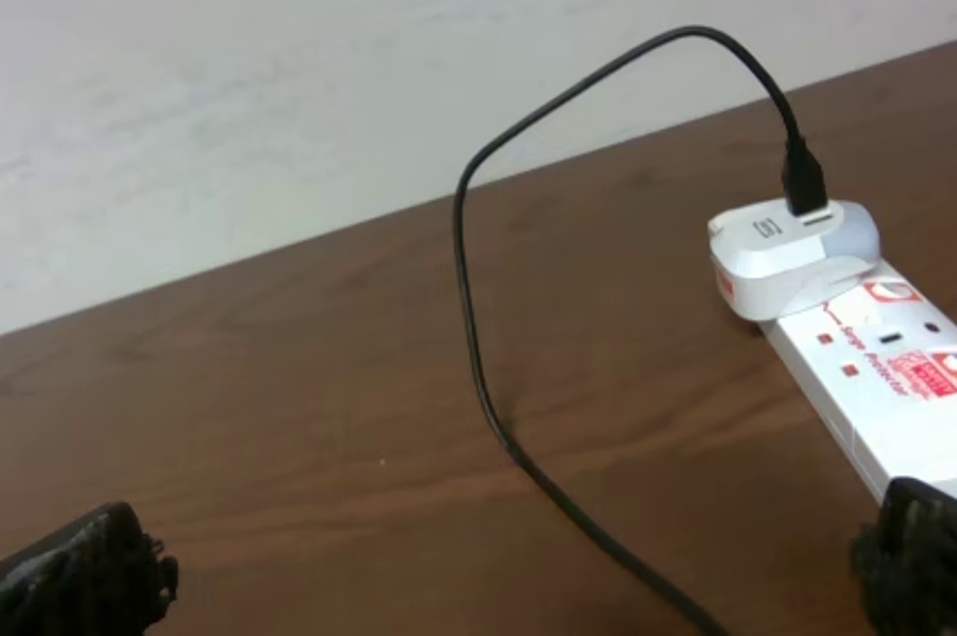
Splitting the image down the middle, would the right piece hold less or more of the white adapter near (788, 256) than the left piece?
More

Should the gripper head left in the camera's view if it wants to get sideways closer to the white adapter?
No

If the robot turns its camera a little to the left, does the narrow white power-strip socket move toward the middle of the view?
No

